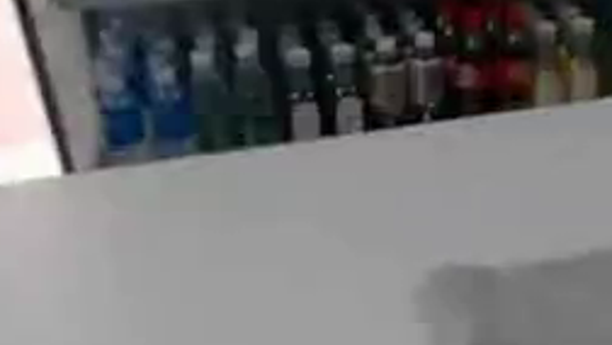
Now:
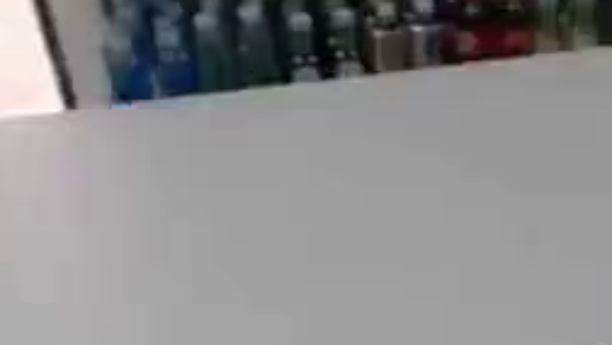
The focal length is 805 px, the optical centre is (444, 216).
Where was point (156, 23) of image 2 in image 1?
[149, 61]
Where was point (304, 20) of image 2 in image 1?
[302, 56]
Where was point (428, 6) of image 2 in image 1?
[427, 40]
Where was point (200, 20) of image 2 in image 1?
[194, 58]
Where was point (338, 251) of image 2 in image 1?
[428, 325]
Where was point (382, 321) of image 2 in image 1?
out of view
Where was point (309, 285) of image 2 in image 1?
out of view
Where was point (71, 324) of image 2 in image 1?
out of view
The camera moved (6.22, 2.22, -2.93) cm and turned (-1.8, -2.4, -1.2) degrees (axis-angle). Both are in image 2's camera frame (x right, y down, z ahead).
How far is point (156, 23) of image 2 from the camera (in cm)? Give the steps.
In image 1: (149, 61)
Lens distortion: small
Without the rotation = (149, 61) rotated by (1.8, 2.4, 1.2) degrees = (188, 31)
Disparity in x = 188 − 156 = 32 px
Pixels from centre = 188 − 444 = -256 px
Depth = (focal length × move right − pixels from centre × move ahead) ÷ disparity = (805 × 6.22 − (-256) × (-2.93)) ÷ 32 = (5007.1 − 750.08) ÷ 32 = 4257.02 ÷ 32 = 133.0 cm
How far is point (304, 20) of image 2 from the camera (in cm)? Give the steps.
In image 1: (302, 56)
Lens distortion: small
Without the rotation = (302, 56) rotated by (1.8, 2.4, 1.2) degrees = (339, 28)
Disparity in x = 339 − 304 = 35 px
Pixels from centre = 339 − 444 = -105 px
Depth = (focal length × move right − pixels from centre × move ahead) ÷ disparity = (805 × 6.22 − (-105) × (-2.93)) ÷ 35 = (5007.1 − 307.65) ÷ 35 = 4699.45 ÷ 35 = 134.3 cm
